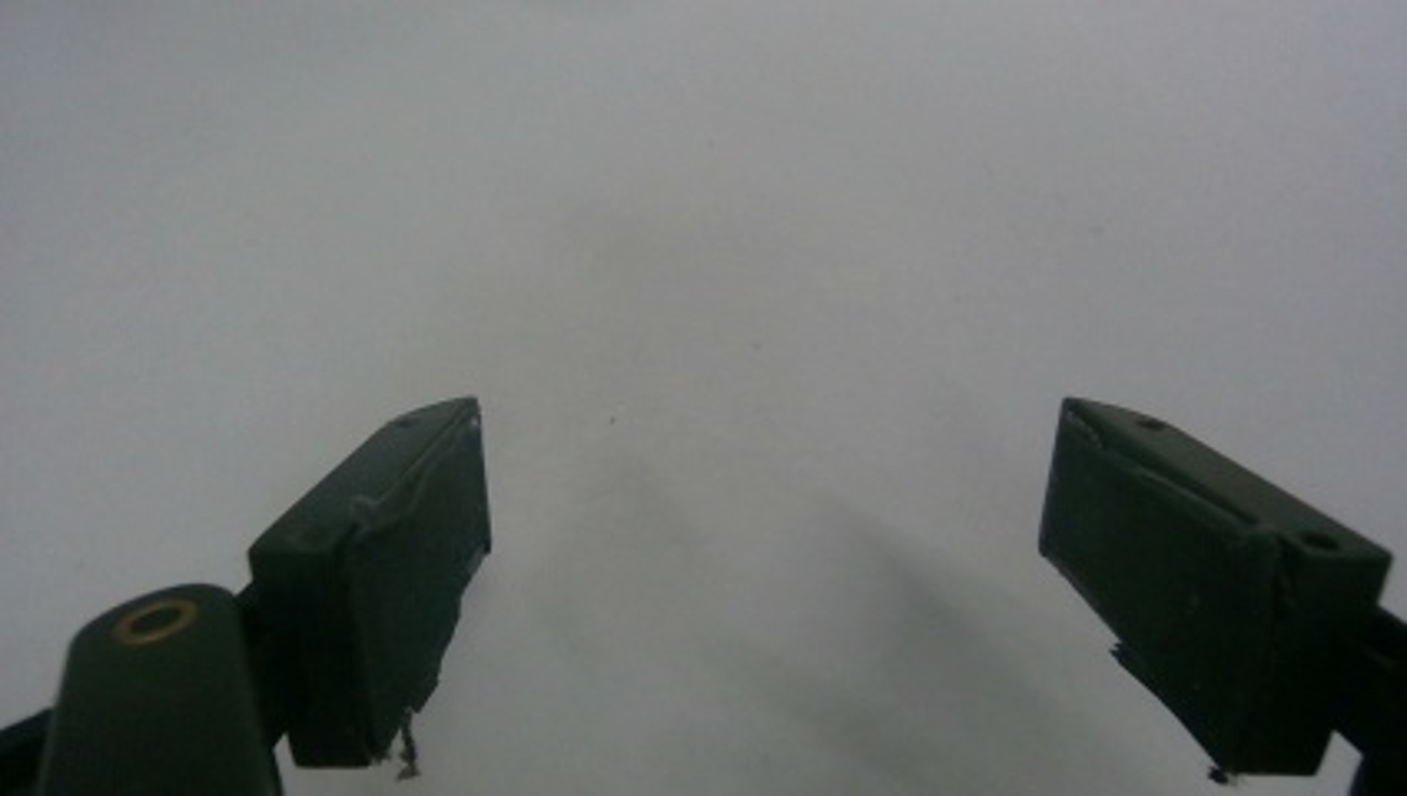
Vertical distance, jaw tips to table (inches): 0.7
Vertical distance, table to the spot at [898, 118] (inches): 0.0
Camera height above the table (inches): 4.6
